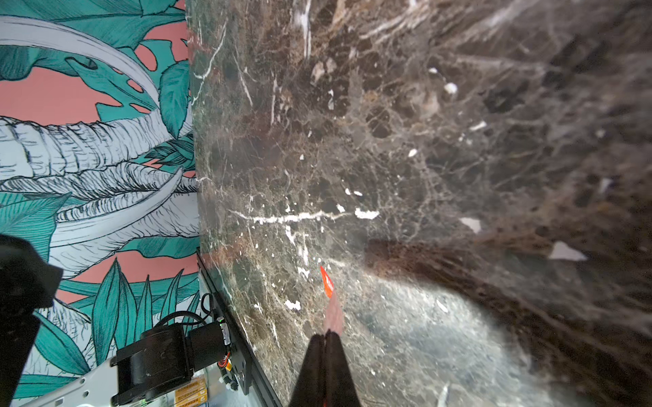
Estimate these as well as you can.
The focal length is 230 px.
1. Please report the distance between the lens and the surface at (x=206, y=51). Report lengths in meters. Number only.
0.384
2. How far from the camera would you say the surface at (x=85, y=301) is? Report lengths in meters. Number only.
0.519
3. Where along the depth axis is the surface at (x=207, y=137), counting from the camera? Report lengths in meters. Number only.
0.432
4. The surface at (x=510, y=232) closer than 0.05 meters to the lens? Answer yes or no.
no
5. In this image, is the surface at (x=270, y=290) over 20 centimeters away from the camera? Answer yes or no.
yes
